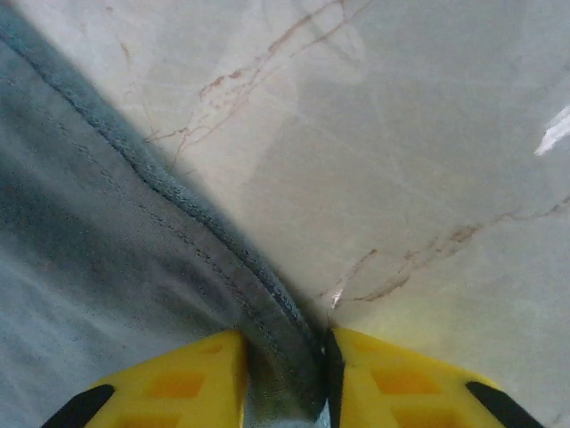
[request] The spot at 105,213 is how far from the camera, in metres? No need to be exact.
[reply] around 0.08 metres
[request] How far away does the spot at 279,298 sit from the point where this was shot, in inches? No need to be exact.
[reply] around 3 inches
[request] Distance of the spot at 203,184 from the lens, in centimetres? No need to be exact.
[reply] around 8 centimetres
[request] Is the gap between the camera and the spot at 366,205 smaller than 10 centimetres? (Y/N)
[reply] Y
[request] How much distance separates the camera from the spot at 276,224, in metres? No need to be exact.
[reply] around 0.08 metres
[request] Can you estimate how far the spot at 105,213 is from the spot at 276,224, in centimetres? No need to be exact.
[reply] around 4 centimetres
